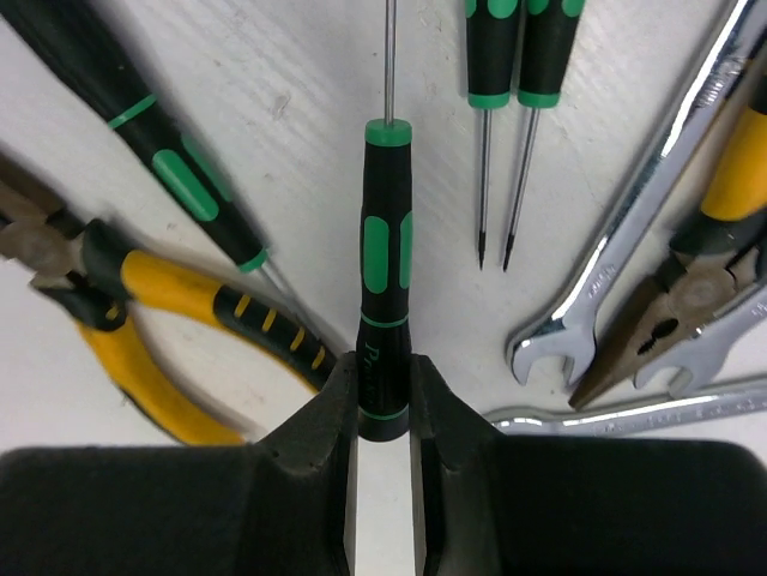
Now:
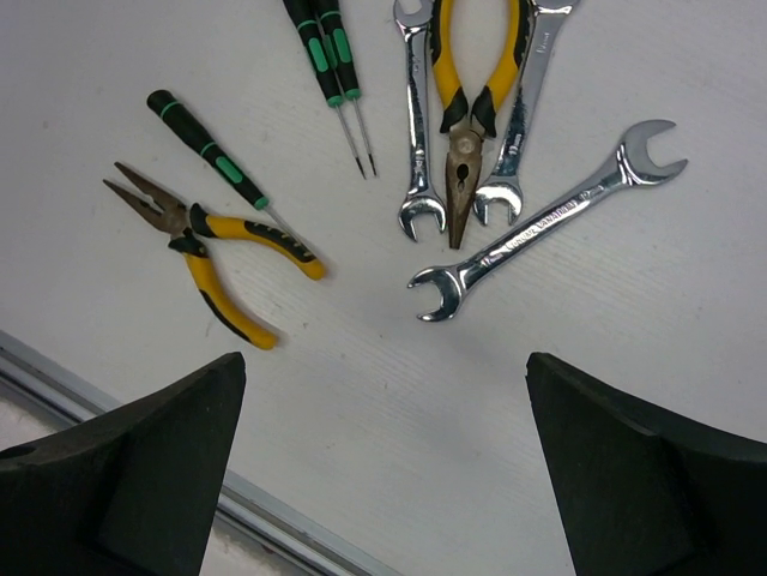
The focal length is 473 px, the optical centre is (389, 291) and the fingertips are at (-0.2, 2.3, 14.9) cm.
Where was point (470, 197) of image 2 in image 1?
[646, 361]
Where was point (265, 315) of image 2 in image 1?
[234, 402]
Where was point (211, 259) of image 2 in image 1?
[135, 324]
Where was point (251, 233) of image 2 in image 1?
[225, 326]
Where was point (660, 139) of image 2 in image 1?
out of view
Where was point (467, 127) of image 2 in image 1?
[727, 265]
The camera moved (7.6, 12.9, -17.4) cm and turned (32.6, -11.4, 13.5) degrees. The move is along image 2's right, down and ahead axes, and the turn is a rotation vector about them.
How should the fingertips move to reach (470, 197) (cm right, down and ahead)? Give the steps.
Same point in image 1: (646, 361)
Lens distortion: small
Corrected for the turn = (646, 361) rotated by (-32.6, 11.4, -13.5) degrees = (943, 626)
Parallax in x = 943 − 470 = 473 px
Pixels from centre = 943 − 389 = 554 px
Depth = (focal length × move right − pixels from centre × move ahead) / parallax = (473 × 7.6 − 554 × (-17.4)) / 473 = (3594.8 − (-9639.6)) / 473 = 13234.4 / 473 = 28.0 cm
Right of the camera = (x − centre x) × depth / focal length = (470 − 389) × 28.0 / 473 = 4.8 cm
Down from the camera = (y − centre y) × depth / focal length = (197 − 291) × 28.0 / 473 = -5.6 cm
Offset = (right, down, depth) − fingertips = (4.8, -5.6, 28.0) − (-0.2, 2.3, 14.9) = (5.0, -7.9, 13.1) cm
Between the fingers? no
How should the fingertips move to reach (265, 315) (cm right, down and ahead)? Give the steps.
Same point in image 1: (234, 402)
Lens distortion: small
Corrected for the turn = (234, 402) rotated by (-32.6, 11.4, -13.5) degrees = (374, 799)
Parallax in y = 799 − 315 = 484 px
Pixels from centre = 799 − 291 = 508 px
Depth = (focal length × move down − pixels from centre × move ahead) / parallax = (473 × 12.9 − 508 × (-17.4)) / 484 = (6101.7 − (-8839.2)) / 484 = 14940.9 / 484 = 30.9 cm
Right of the camera = (x − centre x) × depth / focal length = (265 − 389) × 30.9 / 473 = -8.1 cm
Down from the camera = (y − centre y) × depth / focal length = (315 − 291) × 30.9 / 473 = 1.6 cm
Offset = (right, down, depth) − fingertips = (-8.1, 1.6, 30.9) − (-0.2, 2.3, 14.9) = (-7.9, -0.7, 16.0) cm
Between the fingers? no
